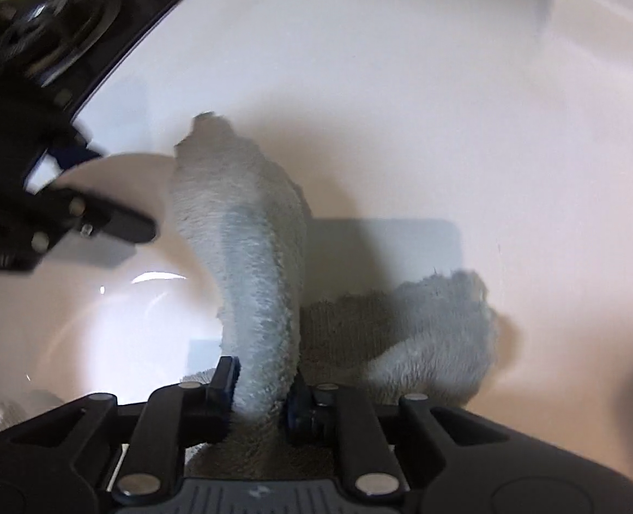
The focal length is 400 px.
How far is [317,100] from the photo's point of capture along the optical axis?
25.8cm

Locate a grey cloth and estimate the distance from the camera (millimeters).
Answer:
(247, 266), 117 millimeters

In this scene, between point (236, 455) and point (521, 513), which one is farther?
point (236, 455)

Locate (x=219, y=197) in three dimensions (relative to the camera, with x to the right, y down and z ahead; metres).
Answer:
(-0.031, -0.020, 0.130)

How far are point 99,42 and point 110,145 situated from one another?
0.160 m

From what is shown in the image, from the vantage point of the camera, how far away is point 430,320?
0.619ft

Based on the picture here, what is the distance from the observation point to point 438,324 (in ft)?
0.611

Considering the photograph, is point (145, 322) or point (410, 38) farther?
point (410, 38)

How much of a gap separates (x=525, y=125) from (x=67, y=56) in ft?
1.338

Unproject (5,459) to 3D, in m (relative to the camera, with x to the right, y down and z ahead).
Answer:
(-0.051, 0.034, 0.046)

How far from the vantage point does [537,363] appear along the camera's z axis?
17.9 cm

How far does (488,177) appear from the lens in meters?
0.222

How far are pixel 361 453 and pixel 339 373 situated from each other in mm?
97

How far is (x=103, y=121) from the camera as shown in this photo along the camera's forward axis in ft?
0.915

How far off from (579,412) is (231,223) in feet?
0.633

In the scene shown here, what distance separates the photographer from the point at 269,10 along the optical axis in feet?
1.021

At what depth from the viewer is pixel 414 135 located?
23.9 cm

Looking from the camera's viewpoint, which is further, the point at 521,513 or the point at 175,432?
the point at 175,432
